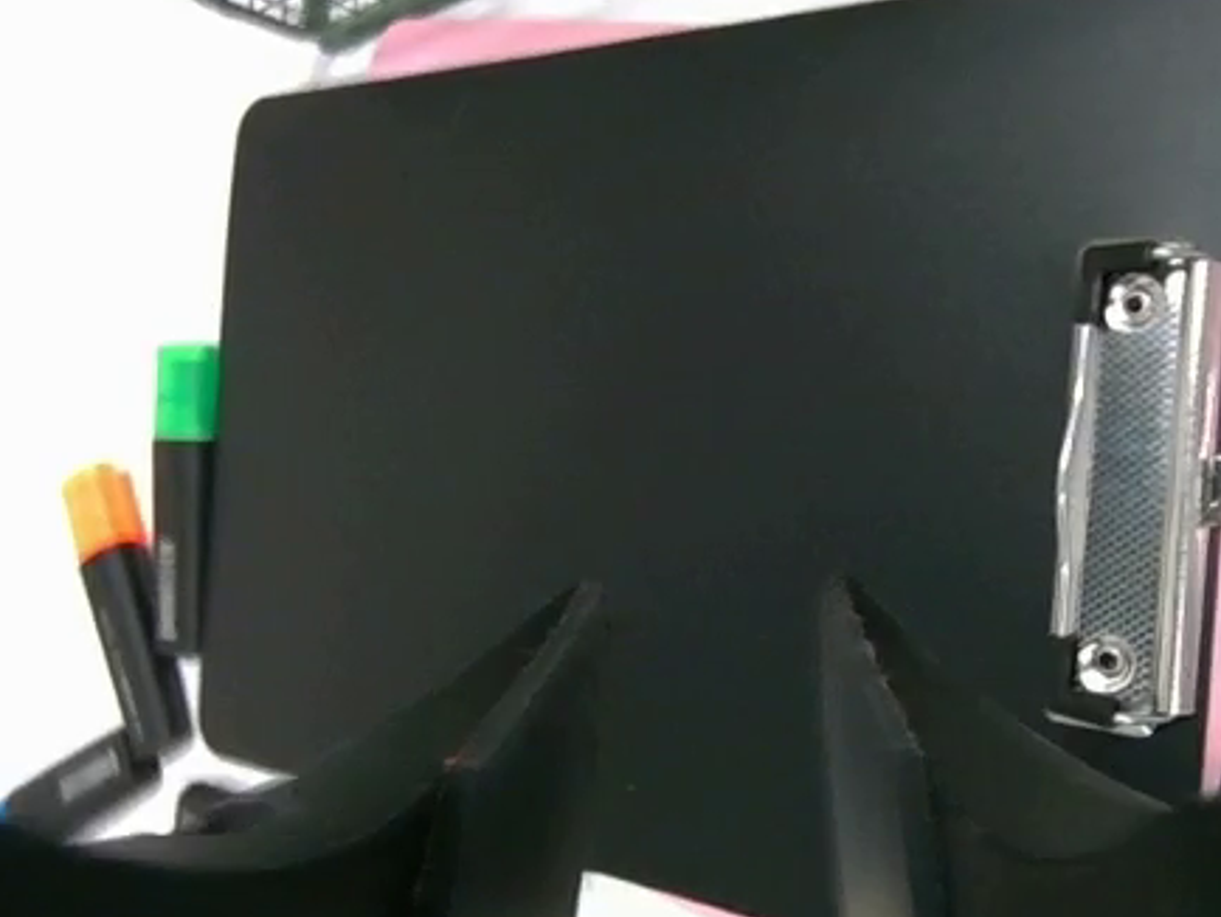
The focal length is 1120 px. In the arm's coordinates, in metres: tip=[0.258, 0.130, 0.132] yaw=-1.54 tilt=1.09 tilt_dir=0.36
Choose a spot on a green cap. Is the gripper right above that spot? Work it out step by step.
Green cap: at (189, 367)
Spot straight below the gripper: (979, 600)
Offset right in the image ~ -0.260 m
Offset up in the image ~ 0.078 m
Image right, in the arm's axes = (cos(yaw), sin(yaw)) = (cos(-1.54), sin(-1.54)) = (0.031, -1.000)
Image up, in the arm's axes = (-sin(yaw), cos(yaw)) = (1.000, 0.031)
Move = offset right * image right + offset up * image up = -0.260 * (0.031, -1.000) + 0.078 * (1.000, 0.031) = (0.070, 0.262) m
Target = tip + move = (0.258, 0.130) + (0.070, 0.262) = (0.328, 0.392) m
Length of the move = sqrt(0.070**2 + 0.262**2) = 0.271 m
Lined up (within 0.02 m)? 0.271 >= 0.02, so no
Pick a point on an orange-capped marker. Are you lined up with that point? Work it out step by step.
Orange-capped marker: at (102, 496)
Spot straight below the gripper: (979, 600)
Offset right in the image ~ -0.313 m
Offset up in the image ~ 0.040 m
Image right, in the arm's axes = (cos(yaw), sin(yaw)) = (cos(-1.54), sin(-1.54)) = (0.031, -1.000)
Image up, in the arm's axes = (-sin(yaw), cos(yaw)) = (1.000, 0.031)
Move = offset right * image right + offset up * image up = -0.313 * (0.031, -1.000) + 0.040 * (1.000, 0.031) = (0.030, 0.314) m
Target = tip + move = (0.258, 0.130) + (0.030, 0.314) = (0.288, 0.444) m
Length of the move = sqrt(0.030**2 + 0.314**2) = 0.315 m
Lined up (within 0.02 m)? 0.315 >= 0.02, so no
